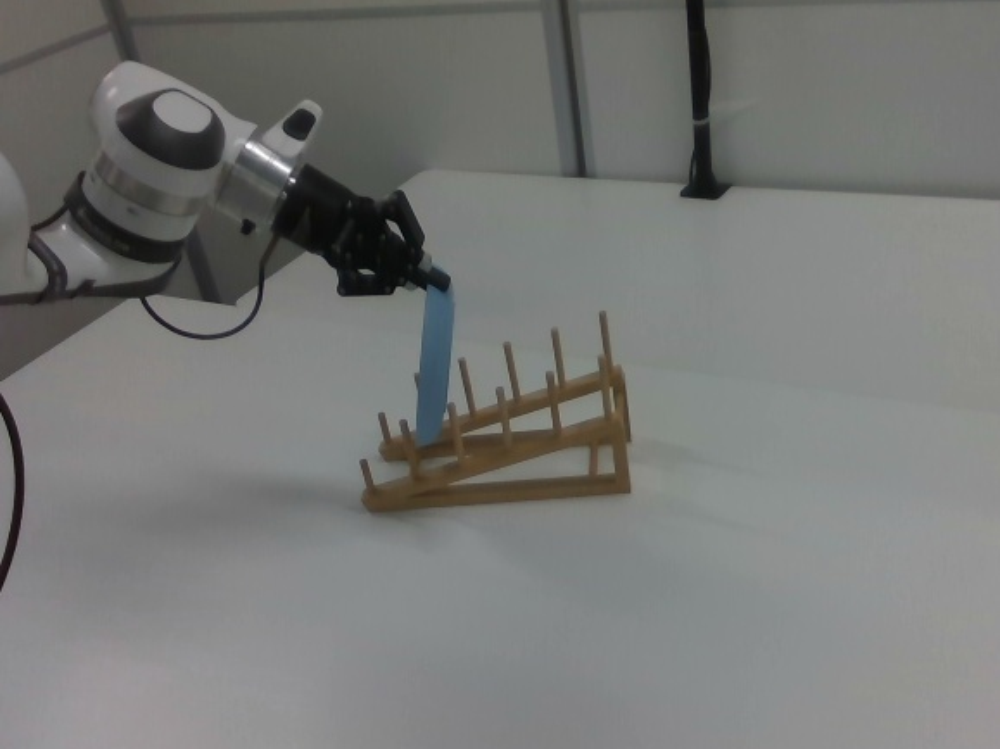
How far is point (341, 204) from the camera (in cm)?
100.8
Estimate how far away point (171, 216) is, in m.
0.906
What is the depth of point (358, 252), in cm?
104.2
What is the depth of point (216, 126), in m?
0.935
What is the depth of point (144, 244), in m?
0.912
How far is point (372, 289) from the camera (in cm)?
107.0
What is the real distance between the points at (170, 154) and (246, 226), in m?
0.142
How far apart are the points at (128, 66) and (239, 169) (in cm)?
13.3
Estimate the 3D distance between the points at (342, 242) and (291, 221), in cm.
5.9
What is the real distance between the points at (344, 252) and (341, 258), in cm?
1.5
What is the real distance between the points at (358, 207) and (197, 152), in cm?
17.1
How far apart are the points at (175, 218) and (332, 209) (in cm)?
15.1
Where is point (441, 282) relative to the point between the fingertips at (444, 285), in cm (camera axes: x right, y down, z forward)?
-0.2, -0.2, -1.4
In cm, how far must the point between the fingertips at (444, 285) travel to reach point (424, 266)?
3.2
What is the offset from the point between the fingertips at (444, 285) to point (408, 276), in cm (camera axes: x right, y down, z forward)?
-3.6, -0.7, -1.2
